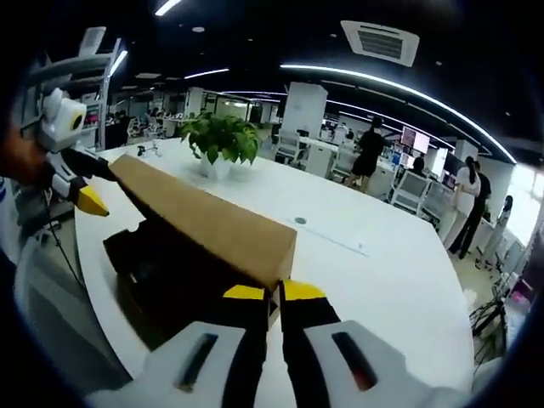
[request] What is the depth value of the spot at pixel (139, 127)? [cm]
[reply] Close to 447 centimeters.
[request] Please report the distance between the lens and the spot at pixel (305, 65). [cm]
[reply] It's roughly 351 centimeters from the lens.
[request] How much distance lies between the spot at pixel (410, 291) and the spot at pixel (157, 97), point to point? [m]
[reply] Estimated: 7.72 meters.
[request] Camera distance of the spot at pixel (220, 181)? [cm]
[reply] 77 centimeters or so.
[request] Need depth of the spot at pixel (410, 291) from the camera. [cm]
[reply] Around 33 centimeters.
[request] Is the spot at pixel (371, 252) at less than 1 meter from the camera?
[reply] yes
